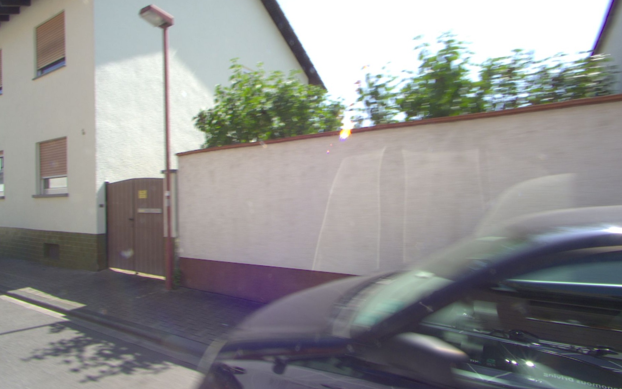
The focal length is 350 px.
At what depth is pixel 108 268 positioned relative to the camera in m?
7.10

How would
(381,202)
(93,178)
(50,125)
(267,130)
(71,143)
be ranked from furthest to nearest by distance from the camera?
(50,125)
(71,143)
(93,178)
(267,130)
(381,202)

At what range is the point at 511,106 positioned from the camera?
4147 mm

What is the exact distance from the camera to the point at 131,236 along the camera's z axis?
6762 mm

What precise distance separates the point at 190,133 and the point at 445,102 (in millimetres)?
7118

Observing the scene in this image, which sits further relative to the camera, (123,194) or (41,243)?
(41,243)

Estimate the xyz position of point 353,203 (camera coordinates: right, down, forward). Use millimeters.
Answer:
(520, 110, 4288)

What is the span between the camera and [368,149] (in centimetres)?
421

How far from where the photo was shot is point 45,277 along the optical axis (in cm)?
671

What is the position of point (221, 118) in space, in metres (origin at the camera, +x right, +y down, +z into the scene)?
(-1.44, -1.16, 5.51)

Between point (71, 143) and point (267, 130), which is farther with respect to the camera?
point (71, 143)

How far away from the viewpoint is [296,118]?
18.3 ft

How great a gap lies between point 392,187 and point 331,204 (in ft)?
2.63

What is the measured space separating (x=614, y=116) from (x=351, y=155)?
8.11ft

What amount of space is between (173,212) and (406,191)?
154 inches

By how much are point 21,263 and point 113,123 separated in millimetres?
4234

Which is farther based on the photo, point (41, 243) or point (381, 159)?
point (41, 243)

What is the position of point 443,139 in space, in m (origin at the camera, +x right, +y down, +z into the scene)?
(1.43, -0.58, 3.82)

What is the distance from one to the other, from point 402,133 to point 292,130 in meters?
1.62

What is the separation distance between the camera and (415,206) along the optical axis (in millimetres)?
3922

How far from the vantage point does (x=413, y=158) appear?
156 inches

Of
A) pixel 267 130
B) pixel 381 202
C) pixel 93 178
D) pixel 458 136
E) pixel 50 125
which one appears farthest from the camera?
pixel 50 125

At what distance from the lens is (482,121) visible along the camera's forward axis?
11.9 ft
